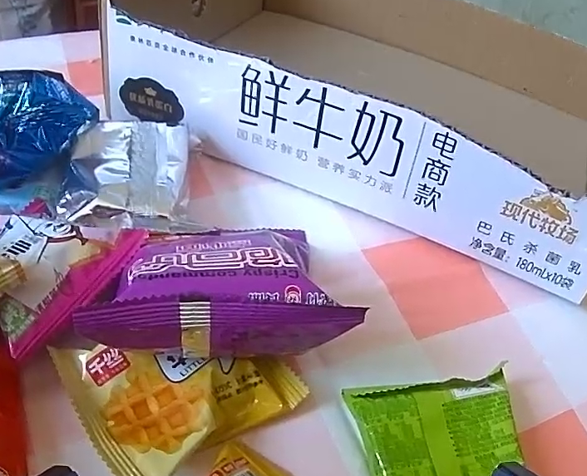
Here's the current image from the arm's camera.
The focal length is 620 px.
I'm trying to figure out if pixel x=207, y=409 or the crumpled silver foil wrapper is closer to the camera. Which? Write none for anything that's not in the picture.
pixel x=207, y=409
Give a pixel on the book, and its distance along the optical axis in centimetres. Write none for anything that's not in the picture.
none
